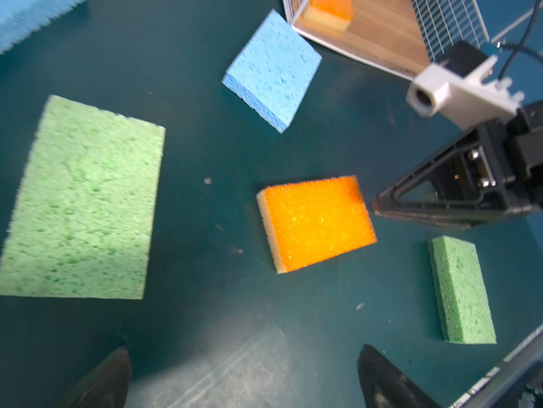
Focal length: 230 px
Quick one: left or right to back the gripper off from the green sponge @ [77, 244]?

right

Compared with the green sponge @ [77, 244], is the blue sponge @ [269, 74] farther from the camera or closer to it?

farther

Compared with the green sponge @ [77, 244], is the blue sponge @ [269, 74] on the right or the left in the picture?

right

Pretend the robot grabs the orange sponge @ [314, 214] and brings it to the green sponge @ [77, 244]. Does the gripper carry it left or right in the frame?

left

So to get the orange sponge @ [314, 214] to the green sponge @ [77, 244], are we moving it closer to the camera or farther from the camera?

closer

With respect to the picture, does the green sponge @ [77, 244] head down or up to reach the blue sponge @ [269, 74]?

up

